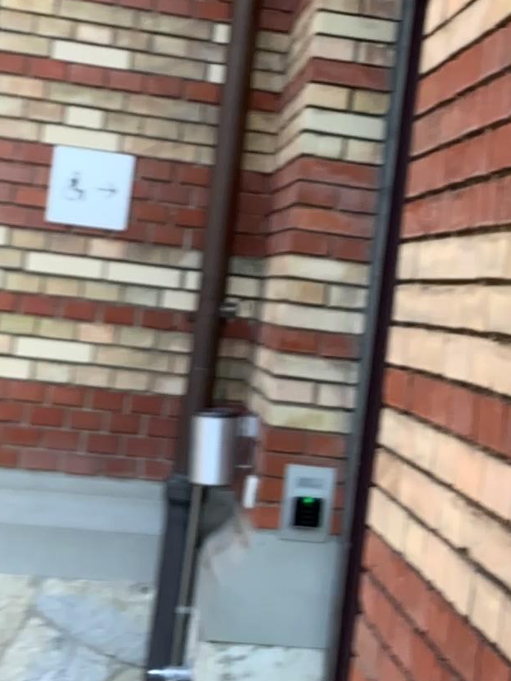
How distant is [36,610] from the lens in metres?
4.37

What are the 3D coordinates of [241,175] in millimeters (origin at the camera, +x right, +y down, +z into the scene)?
(-46, -558, 4479)

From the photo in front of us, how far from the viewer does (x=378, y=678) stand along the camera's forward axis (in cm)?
210

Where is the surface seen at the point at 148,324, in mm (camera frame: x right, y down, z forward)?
(-355, -54, 4469)

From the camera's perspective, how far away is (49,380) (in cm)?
445

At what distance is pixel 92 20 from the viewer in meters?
4.40

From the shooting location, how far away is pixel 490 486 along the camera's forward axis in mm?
1623

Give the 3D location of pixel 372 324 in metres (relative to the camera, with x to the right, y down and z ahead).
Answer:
(0.29, -0.04, 3.34)

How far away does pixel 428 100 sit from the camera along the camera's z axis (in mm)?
2174

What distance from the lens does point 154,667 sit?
439 centimetres

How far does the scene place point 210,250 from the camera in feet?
14.7

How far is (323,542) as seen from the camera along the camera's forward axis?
3.76m
